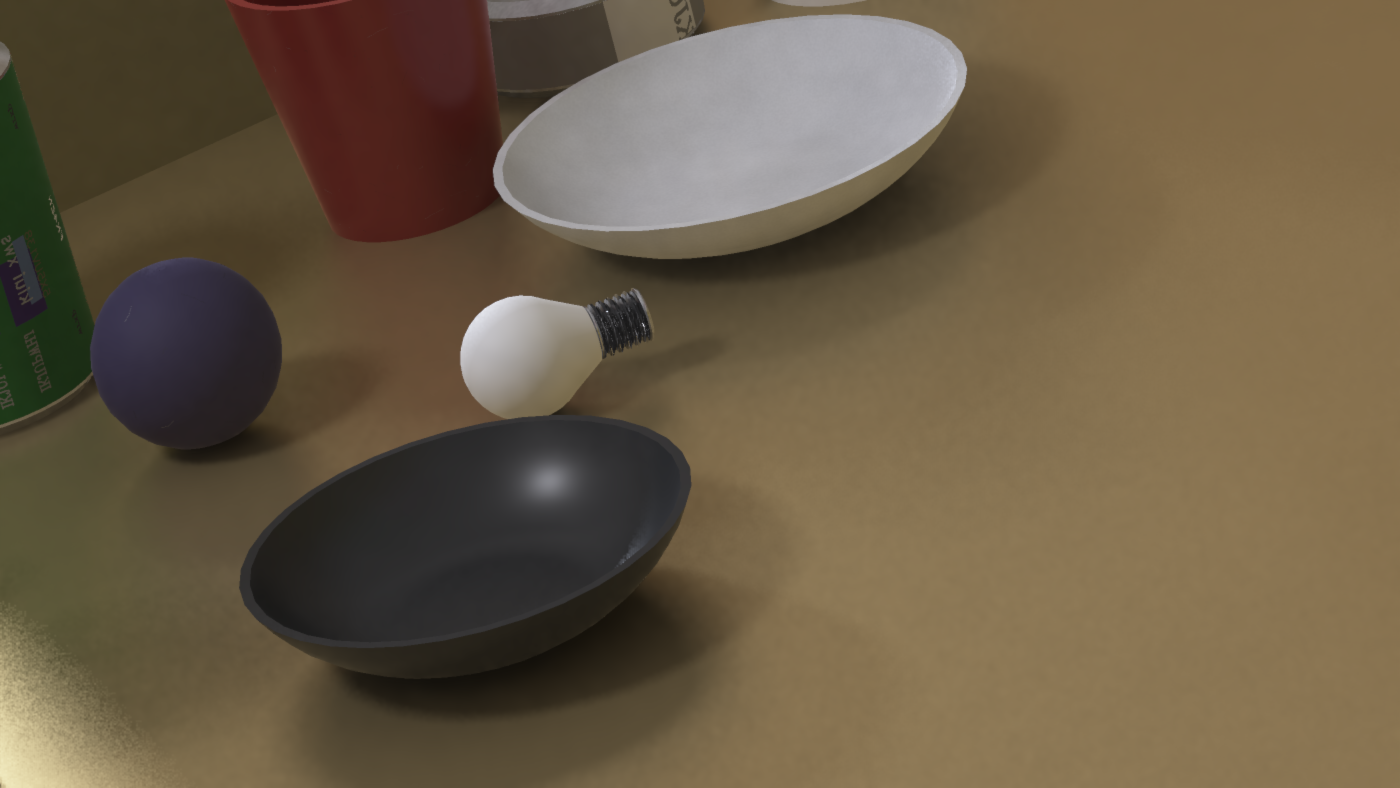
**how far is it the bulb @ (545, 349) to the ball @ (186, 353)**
~11 centimeters

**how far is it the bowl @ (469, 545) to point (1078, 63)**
~32 centimeters

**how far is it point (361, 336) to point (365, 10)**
~10 centimeters

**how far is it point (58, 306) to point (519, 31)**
~21 centimeters

